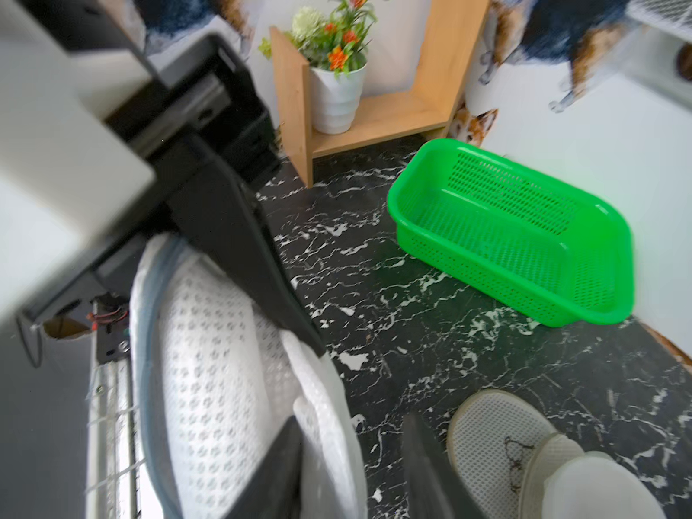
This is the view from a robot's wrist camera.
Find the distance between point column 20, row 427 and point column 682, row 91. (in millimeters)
About 949 mm.
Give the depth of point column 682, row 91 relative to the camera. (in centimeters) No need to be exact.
Maybe 40 cm.
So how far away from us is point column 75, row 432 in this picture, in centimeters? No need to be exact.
I'd estimate 35 cm.
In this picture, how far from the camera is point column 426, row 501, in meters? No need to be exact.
That's 0.07 m.
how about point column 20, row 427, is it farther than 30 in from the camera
No.
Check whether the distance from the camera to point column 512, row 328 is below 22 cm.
No.
